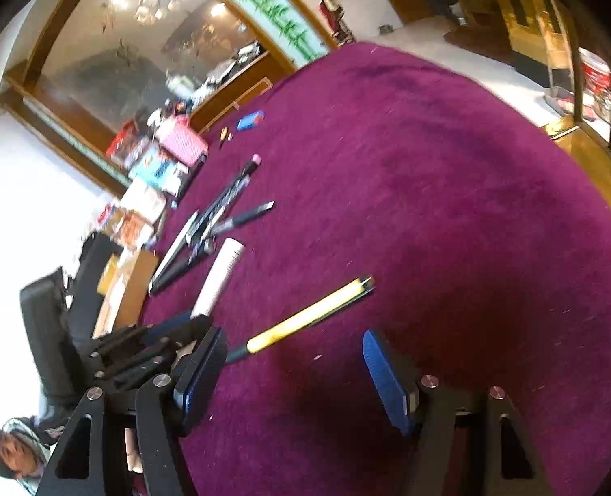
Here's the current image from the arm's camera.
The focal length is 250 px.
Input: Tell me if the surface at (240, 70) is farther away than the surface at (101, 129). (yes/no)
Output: No
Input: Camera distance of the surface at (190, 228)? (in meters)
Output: 0.340 m
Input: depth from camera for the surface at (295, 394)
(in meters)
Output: 0.124 m
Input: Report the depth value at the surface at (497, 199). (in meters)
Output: 0.113 m
